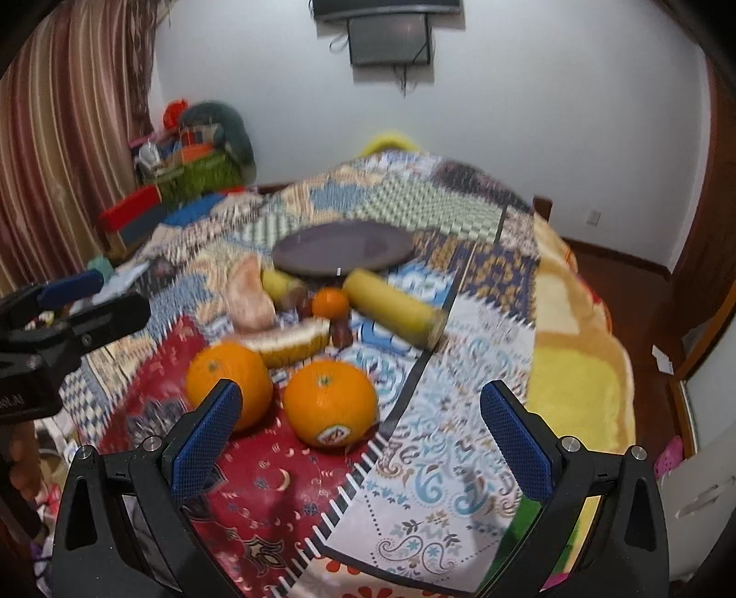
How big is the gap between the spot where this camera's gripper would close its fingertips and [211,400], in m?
0.07

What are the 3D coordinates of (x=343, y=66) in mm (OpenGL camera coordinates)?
(-83, 1233, -1083)

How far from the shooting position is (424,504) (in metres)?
0.13

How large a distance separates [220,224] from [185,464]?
50.7 cm

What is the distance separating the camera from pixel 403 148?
52.15 inches

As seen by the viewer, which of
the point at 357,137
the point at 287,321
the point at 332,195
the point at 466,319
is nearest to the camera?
the point at 466,319

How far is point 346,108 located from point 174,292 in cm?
140.0

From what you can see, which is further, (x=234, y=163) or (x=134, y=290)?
(x=234, y=163)

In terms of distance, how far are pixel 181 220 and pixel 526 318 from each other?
112.3 cm

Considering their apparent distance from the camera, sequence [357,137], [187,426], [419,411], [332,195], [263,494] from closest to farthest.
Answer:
1. [187,426]
2. [263,494]
3. [419,411]
4. [332,195]
5. [357,137]

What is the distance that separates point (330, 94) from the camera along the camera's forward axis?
1209mm

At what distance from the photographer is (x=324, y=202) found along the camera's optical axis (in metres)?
0.55

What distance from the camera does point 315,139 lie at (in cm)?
141.1

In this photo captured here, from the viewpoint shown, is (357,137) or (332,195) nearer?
(332,195)

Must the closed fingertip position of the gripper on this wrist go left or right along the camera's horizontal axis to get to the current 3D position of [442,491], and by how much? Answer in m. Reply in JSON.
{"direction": "right", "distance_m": 0.048}

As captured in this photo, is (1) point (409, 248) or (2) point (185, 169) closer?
(1) point (409, 248)

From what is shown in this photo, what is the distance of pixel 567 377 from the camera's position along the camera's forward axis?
0.707 feet

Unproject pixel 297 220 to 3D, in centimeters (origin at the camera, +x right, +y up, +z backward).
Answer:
(-11.1, 15.3, -48.8)

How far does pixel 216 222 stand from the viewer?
48.3cm

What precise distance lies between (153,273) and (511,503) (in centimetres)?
56.2

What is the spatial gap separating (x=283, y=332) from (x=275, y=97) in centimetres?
164.4

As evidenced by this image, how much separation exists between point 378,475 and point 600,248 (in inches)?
76.17

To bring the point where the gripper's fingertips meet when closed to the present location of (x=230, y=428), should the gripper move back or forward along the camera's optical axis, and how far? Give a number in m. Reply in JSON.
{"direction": "back", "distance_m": 0.034}

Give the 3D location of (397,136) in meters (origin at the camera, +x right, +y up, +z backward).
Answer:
(0.197, 0.885, -1.300)

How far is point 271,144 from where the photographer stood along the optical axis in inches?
58.15

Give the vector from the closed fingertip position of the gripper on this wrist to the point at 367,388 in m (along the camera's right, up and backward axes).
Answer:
(0.004, -0.016, -0.044)

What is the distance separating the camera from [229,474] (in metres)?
0.15
